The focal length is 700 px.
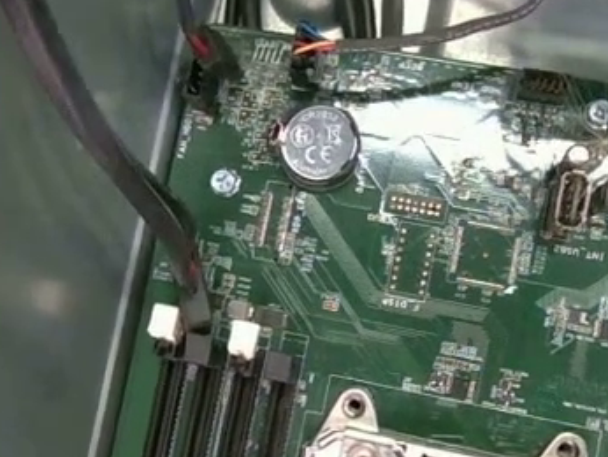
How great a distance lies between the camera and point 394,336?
18.2 cm

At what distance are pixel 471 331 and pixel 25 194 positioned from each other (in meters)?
0.11

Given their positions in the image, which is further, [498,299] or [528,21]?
[528,21]

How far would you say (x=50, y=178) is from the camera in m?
0.14

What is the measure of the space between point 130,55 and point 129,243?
4.7 cm

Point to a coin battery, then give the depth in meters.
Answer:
(320, 143), 0.187 meters

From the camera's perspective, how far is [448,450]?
173 mm

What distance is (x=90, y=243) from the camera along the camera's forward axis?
0.16 m

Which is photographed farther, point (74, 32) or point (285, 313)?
point (285, 313)

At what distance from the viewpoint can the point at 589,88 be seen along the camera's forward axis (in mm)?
186

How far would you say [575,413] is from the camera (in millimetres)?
174

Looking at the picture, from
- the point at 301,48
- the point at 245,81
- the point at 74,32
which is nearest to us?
the point at 74,32

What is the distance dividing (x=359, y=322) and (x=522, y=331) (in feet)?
0.14

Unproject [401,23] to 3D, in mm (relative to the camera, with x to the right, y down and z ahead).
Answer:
(29, -59, 212)

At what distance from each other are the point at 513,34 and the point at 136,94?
0.352 feet

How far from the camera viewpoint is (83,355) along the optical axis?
168 mm

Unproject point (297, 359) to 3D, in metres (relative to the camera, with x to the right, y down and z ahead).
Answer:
(-0.002, 0.035, 0.184)

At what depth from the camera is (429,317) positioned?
0.18 metres
